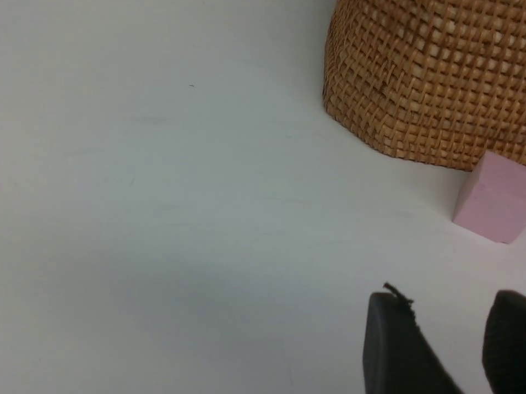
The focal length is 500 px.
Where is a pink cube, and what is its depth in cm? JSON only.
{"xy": [497, 197], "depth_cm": 27.5}
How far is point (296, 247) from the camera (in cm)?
26.4
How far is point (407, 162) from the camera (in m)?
0.332
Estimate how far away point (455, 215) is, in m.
0.301
